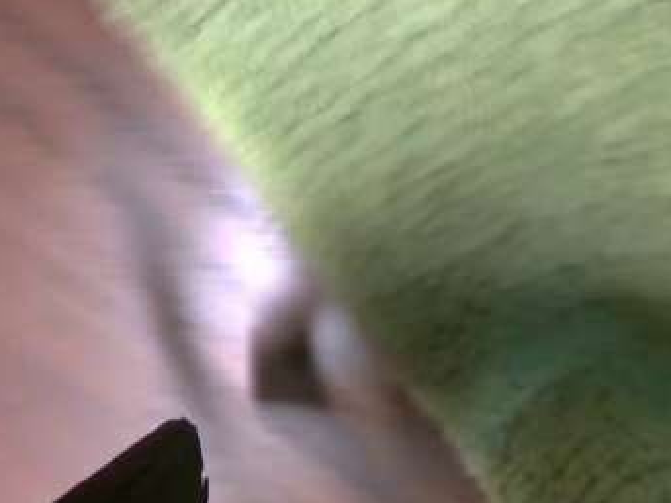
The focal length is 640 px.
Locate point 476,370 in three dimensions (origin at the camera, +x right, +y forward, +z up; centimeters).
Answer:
(2.3, 10.1, -1.9)

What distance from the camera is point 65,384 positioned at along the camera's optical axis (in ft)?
0.406

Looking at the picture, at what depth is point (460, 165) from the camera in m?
0.094

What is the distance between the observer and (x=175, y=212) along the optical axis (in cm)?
10.6

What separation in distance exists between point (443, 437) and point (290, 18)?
70 mm

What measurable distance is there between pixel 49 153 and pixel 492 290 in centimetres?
7.6

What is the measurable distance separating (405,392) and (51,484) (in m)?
0.077

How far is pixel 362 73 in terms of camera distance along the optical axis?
9.1 cm

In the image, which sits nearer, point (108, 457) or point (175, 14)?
point (175, 14)

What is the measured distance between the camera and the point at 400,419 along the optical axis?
106 millimetres

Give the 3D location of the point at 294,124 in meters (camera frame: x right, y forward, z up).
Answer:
(-0.006, 0.096, 0.019)

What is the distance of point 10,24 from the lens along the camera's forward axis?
0.104 metres

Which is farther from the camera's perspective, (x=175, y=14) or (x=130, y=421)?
(x=130, y=421)

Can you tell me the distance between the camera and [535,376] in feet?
0.322

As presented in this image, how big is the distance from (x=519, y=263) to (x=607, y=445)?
0.029 metres

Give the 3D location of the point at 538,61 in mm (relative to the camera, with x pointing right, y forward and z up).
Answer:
(29, 86, 27)

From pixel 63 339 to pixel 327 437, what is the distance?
2.03 inches

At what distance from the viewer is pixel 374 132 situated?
0.094 metres

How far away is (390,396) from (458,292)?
21 mm

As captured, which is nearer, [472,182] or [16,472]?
[472,182]

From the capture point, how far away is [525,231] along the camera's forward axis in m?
0.095
